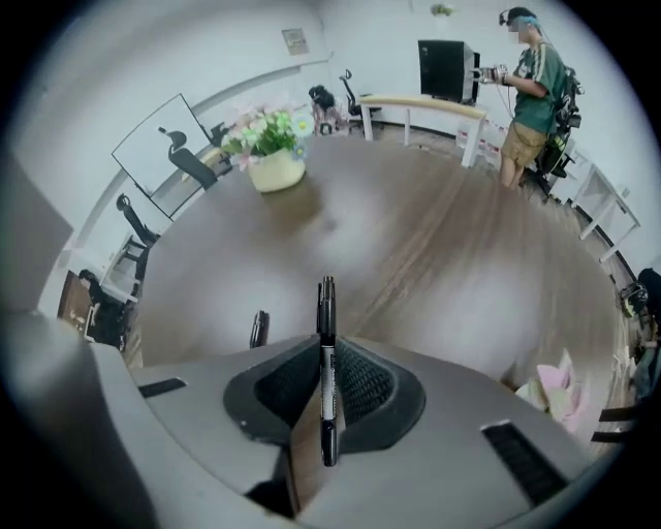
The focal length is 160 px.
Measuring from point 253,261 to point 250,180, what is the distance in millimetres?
332

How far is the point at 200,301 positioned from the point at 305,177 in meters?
0.333

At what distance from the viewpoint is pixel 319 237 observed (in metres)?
0.230

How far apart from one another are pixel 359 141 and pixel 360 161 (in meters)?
0.142

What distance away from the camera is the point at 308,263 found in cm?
21.0

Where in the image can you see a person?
(529, 94)

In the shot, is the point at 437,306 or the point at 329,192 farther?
the point at 329,192

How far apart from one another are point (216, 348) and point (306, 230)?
22.1 cm

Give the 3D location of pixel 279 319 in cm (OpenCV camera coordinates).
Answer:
(-6.1, 7.1, 17.8)

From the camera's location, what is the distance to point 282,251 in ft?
0.764

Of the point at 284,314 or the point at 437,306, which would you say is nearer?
the point at 437,306

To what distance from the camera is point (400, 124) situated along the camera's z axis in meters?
2.203

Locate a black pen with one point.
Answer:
(327, 375)

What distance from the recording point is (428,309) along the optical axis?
146 millimetres

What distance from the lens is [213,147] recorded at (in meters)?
1.763

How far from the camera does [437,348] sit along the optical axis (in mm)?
124

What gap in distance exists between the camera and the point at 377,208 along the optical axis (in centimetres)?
23.3

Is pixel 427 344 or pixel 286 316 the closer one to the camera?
pixel 427 344

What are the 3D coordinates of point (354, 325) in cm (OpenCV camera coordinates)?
(2.7, 6.8, 15.6)
